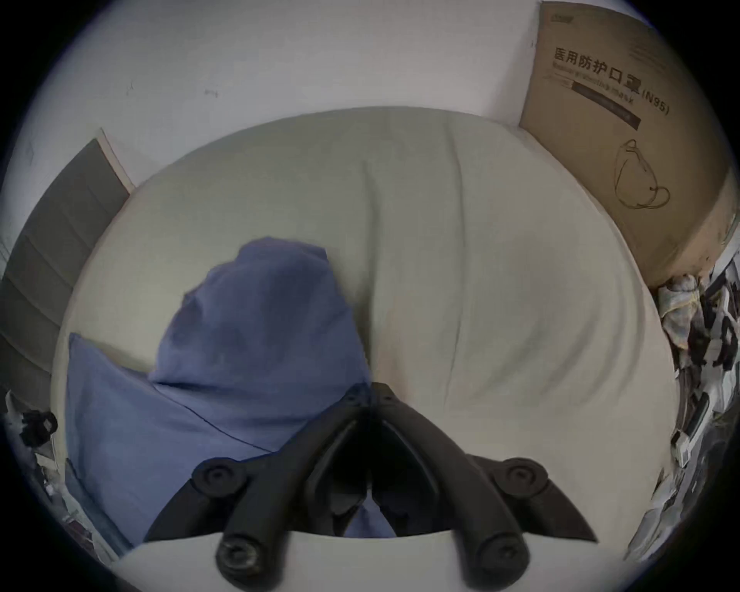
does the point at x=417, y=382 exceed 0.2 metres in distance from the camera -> no
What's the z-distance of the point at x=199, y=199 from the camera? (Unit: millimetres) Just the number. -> 267
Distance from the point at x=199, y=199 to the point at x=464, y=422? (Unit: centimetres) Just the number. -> 44.6
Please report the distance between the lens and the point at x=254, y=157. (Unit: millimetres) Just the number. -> 316
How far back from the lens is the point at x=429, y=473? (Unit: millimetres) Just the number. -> 49
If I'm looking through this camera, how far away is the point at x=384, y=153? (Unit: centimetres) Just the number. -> 27.2
